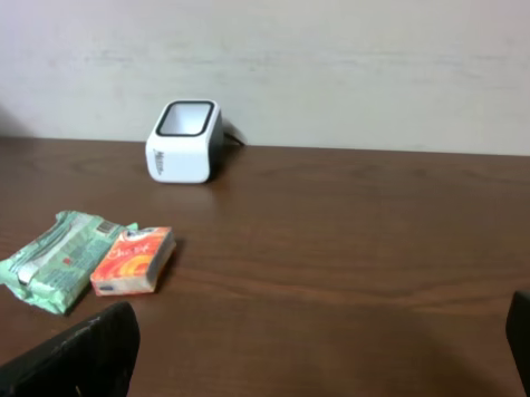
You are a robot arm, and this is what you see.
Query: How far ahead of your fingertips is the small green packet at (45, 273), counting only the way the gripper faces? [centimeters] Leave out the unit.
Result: 18.2
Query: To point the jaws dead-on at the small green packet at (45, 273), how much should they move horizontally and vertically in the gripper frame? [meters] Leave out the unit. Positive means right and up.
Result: [-0.235, -0.116]
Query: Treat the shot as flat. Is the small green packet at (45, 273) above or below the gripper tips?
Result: above
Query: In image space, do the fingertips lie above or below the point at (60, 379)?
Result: above
